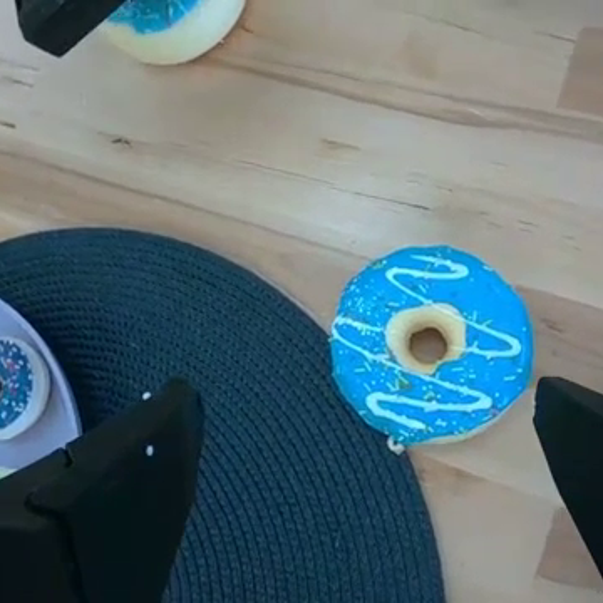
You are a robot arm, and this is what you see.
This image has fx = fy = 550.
If the blue sprinkled donut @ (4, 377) were moved to the opposite side of the gripper, would it then be to the left of the gripper from the camera's view?
=> no
Should someone push the blue sprinkled donut rightward, as the camera sees it, to bring it within the gripper's reach?
=> yes
